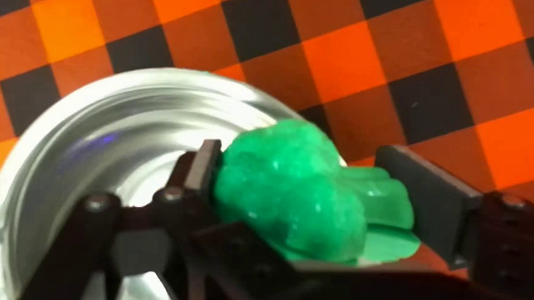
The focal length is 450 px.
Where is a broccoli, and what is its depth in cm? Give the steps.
Location: (293, 190)
Opposite edges: (228, 147), (407, 257)
Apparent size = √((407 - 228)² + (257 - 147)²) = 210 px
Actual size ≈ 6.9 cm
Depth = focal length × actual size / apparent size = 450 × 6.9 / 210 = 14.8 cm
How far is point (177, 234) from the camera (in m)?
0.11
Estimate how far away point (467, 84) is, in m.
0.28
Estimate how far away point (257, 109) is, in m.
0.22
